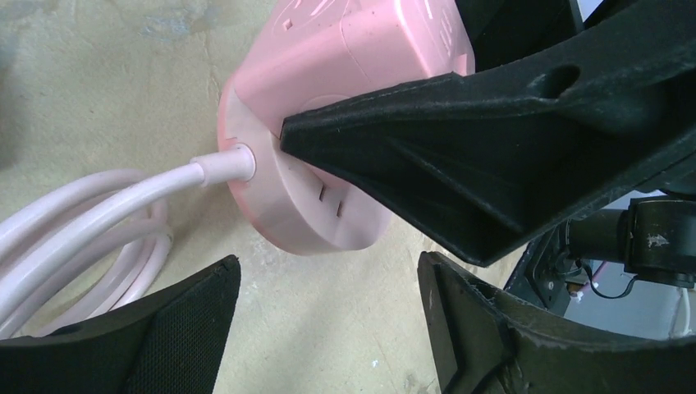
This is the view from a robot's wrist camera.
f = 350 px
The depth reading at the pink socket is 0.090 m.
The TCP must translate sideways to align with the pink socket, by 0.004 m right.
